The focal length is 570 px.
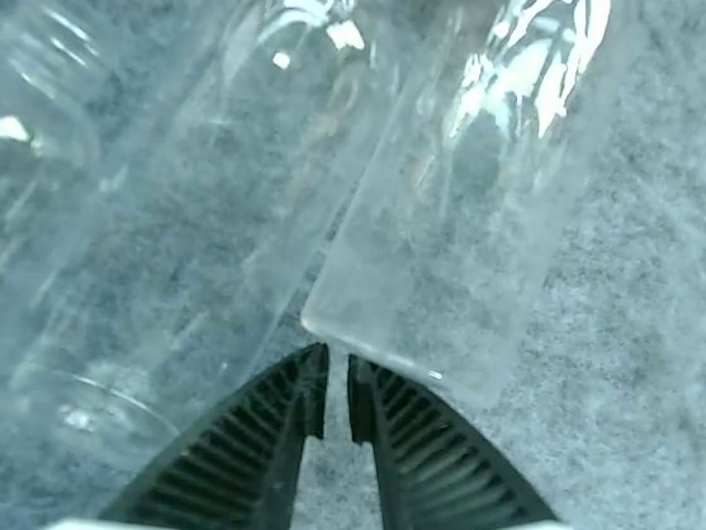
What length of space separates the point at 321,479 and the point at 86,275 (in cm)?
6.8

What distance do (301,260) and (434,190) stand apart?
0.04 metres

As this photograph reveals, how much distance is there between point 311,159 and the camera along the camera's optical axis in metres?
0.13

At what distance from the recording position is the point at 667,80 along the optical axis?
5.76 inches

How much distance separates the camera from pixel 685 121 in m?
0.15

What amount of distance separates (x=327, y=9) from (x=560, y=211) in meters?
0.07

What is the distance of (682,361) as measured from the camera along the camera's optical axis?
143mm

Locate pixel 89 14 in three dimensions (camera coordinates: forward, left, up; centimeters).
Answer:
(12.8, 5.8, 5.5)

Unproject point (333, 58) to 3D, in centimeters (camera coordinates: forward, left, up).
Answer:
(13.5, 0.4, 4.9)

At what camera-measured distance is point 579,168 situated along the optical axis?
14.2cm

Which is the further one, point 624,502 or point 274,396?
point 624,502

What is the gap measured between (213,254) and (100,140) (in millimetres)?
34

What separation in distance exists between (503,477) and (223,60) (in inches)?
4.13

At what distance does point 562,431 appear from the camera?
0.14m

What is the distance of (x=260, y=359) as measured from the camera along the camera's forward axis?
0.13 m

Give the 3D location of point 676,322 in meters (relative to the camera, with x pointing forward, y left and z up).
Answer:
(0.143, -0.083, -0.015)

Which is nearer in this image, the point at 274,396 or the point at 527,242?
the point at 274,396

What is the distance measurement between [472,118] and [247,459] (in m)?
0.09

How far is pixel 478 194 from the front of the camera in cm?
13.7

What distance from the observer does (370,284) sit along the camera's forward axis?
0.13 m
